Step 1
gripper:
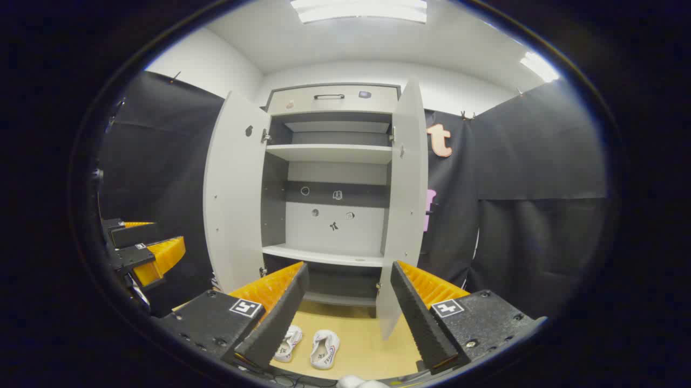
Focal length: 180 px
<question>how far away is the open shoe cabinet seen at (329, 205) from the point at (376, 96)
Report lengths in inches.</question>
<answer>23.3</answer>
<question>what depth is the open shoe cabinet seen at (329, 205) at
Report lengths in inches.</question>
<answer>33.1</answer>
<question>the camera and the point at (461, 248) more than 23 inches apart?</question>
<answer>Yep</answer>
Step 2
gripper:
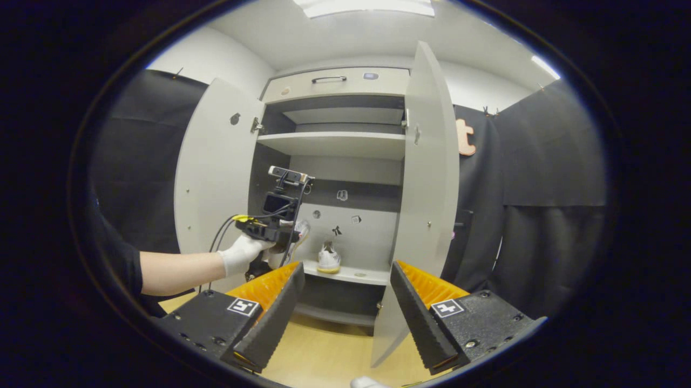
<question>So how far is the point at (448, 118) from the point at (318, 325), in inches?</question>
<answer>31.1</answer>
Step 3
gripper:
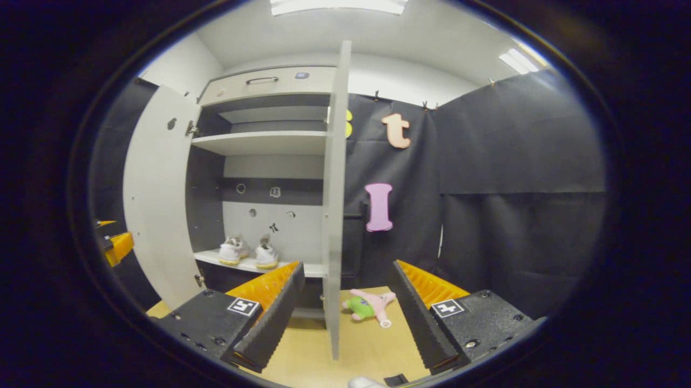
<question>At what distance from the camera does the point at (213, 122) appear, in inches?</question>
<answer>18.3</answer>
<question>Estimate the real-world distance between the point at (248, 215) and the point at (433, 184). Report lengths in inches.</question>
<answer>43.1</answer>
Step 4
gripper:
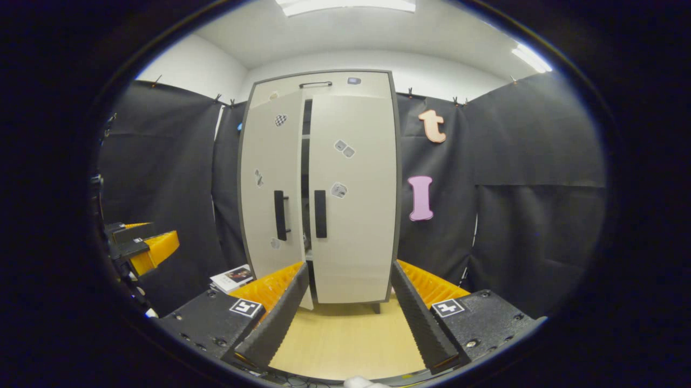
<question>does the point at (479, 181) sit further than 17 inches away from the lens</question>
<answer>Yep</answer>
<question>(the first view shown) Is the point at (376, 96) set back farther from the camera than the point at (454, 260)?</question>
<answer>Nope</answer>
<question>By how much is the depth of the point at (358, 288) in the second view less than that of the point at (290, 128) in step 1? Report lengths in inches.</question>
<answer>4.2</answer>
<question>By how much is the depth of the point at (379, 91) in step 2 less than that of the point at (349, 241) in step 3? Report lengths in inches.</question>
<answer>23.8</answer>
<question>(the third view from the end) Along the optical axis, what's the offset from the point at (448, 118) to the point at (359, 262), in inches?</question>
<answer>21.6</answer>
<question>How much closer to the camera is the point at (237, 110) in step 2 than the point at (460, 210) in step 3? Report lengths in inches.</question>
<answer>20.1</answer>
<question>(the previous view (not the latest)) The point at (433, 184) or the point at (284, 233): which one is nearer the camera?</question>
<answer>point at (284, 233)</answer>
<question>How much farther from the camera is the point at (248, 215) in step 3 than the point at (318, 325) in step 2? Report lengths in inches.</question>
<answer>6.8</answer>
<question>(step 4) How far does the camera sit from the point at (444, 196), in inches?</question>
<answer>40.6</answer>
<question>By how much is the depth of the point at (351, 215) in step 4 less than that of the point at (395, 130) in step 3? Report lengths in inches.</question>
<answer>22.2</answer>
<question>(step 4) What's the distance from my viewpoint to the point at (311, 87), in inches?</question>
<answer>18.7</answer>
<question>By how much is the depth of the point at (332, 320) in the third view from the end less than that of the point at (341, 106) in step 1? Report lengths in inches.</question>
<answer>4.8</answer>
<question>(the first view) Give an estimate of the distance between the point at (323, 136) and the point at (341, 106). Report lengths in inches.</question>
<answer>11.7</answer>
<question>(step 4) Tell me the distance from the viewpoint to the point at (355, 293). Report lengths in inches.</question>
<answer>20.5</answer>
